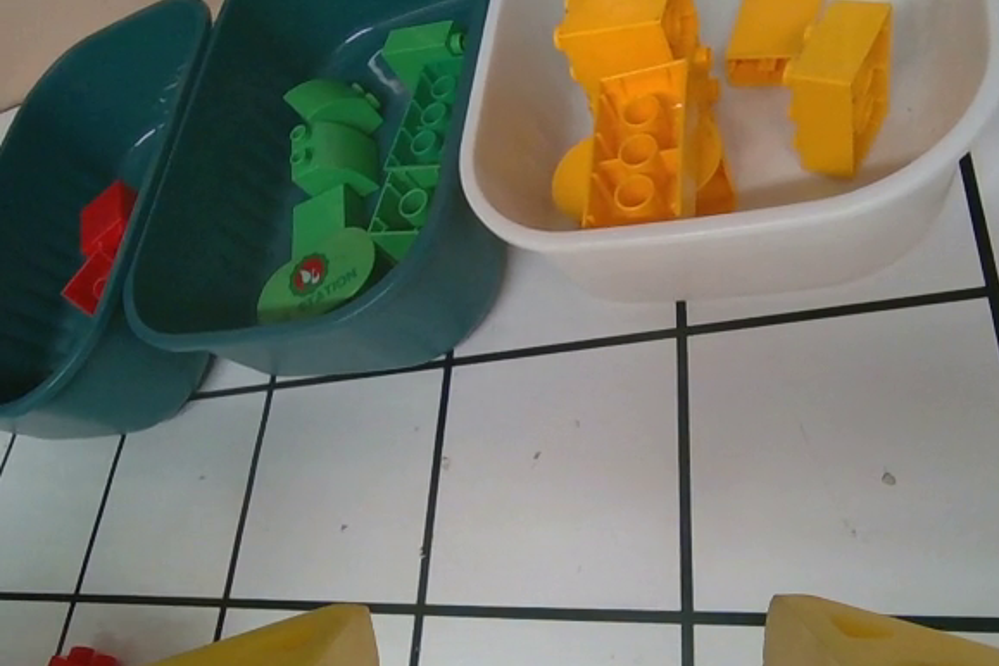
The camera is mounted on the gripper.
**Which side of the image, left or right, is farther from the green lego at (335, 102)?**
Right.

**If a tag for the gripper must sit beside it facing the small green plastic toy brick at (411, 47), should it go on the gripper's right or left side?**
Left.

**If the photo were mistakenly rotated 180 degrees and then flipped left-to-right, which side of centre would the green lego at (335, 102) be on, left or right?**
Left.

